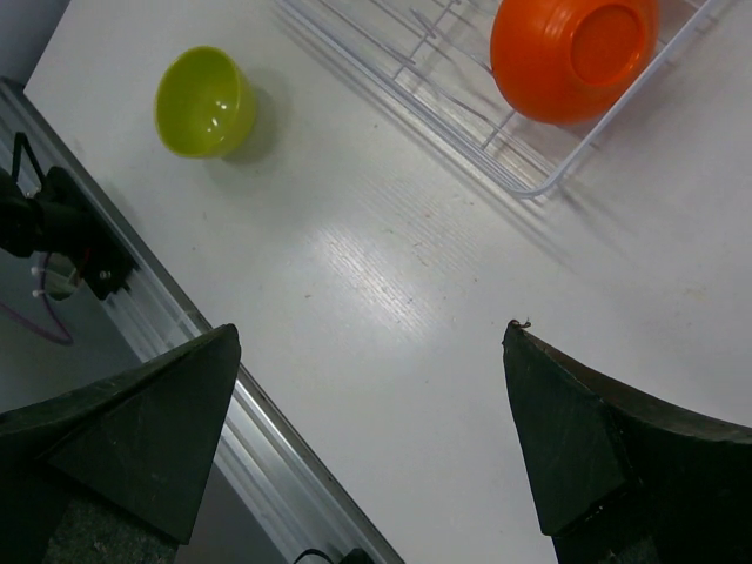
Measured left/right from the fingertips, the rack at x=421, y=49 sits 3.6 cm to the right.
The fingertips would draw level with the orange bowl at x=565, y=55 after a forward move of 20.2 cm.
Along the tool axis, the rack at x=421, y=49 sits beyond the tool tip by 36.0 cm.
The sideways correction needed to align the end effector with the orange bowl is 11.3 cm to the right.
